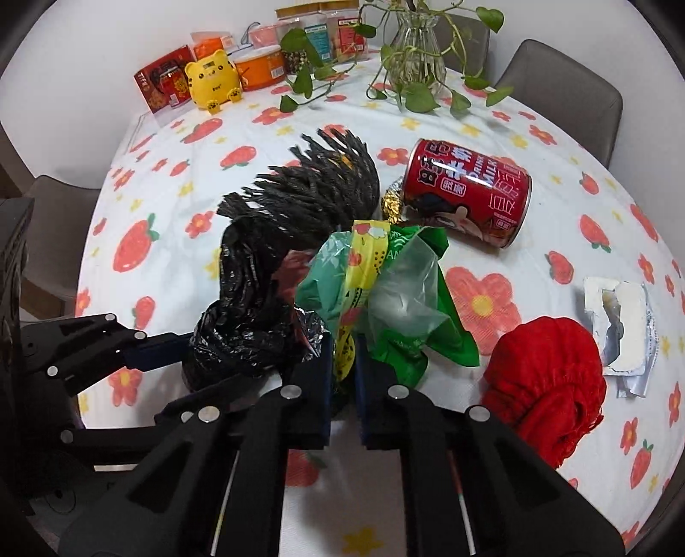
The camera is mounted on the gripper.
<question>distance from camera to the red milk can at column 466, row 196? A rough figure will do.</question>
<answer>The depth is 15 centimeters.</answer>
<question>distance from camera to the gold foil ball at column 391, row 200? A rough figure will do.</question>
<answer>The depth is 19 centimeters.</answer>
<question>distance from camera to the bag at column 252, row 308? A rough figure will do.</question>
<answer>The depth is 14 centimeters.</answer>
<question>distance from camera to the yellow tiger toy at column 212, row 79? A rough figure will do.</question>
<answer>The depth is 35 centimeters.</answer>
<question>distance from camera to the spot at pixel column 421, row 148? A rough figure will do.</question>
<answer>The depth is 16 centimeters.</answer>
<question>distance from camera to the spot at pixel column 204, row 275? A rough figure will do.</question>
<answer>The depth is 20 centimeters.</answer>
